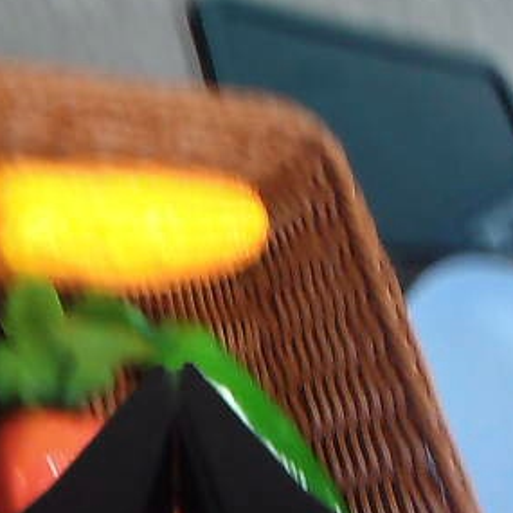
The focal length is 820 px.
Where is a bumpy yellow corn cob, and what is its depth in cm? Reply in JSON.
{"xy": [72, 224], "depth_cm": 27.1}
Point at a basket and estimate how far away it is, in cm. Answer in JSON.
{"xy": [315, 323], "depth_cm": 34.2}
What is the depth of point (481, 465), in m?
0.402
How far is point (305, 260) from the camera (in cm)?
35.3
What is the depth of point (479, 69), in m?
0.589
